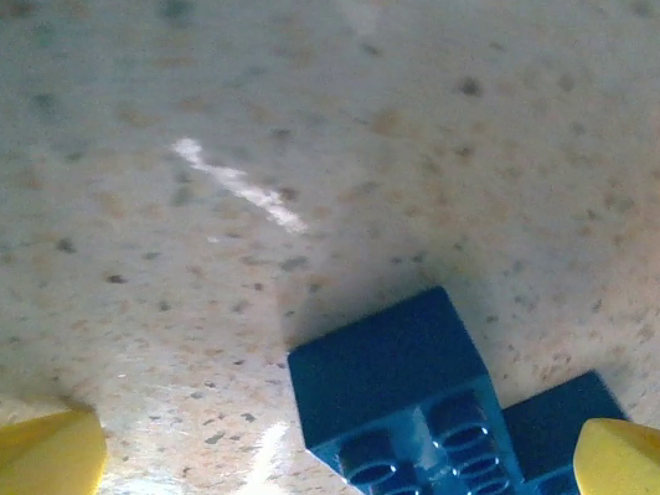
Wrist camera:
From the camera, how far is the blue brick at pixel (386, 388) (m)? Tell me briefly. Estimated at 0.077 m.
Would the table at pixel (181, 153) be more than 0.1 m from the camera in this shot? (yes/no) No
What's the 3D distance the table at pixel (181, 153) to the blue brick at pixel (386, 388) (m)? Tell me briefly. Estimated: 0.047 m.
